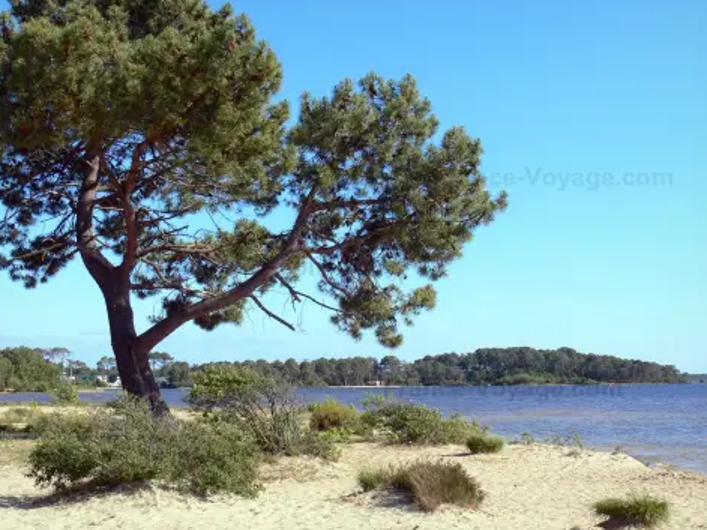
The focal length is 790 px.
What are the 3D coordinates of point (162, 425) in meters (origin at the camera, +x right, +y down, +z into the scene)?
(-2.91, 2.45, 12.07)

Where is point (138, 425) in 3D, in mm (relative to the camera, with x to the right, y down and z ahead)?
(-3179, 2378, 11701)

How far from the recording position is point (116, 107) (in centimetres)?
1455

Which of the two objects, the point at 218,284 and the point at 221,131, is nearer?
the point at 221,131

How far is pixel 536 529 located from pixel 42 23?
11546mm

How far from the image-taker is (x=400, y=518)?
10.4 meters

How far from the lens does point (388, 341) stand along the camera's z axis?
64.1ft

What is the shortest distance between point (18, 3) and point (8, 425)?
12.3 metres

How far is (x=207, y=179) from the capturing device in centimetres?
1750

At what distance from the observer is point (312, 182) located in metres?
17.9

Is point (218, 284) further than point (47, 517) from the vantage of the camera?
Yes

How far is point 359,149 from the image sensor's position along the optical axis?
17.8m

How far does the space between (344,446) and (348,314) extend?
3249 millimetres

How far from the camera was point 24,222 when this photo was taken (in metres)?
20.2

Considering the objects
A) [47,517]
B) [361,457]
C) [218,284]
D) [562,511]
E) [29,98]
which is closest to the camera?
[47,517]

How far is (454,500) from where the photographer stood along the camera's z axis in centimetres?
1110

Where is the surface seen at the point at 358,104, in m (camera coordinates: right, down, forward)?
(0.10, -3.57, 17.50)

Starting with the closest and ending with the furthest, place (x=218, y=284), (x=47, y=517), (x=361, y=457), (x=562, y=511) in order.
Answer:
(x=47, y=517), (x=562, y=511), (x=361, y=457), (x=218, y=284)

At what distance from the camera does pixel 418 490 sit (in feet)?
36.1

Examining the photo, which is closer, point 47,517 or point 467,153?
point 47,517

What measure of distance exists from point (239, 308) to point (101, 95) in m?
8.17

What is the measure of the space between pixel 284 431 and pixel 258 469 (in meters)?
1.70

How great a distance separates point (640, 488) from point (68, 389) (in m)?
18.0
